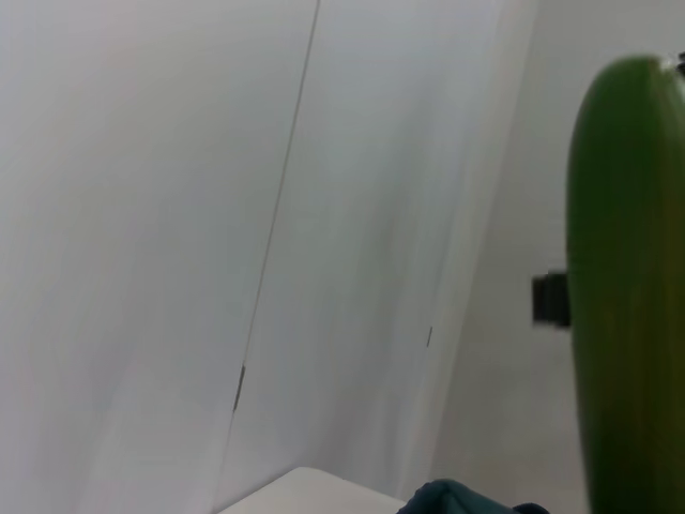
the spot at (x=179, y=154) camera distance: 46.9 cm
nearest pick (the spot at (x=455, y=153), the spot at (x=115, y=396)): the spot at (x=115, y=396)
true distance the spot at (x=90, y=414) to the spot at (x=569, y=487): 148.4 cm
further back: the spot at (x=305, y=123) or the spot at (x=90, y=414): the spot at (x=305, y=123)
the spot at (x=517, y=253) depth (from camera): 171.0 cm
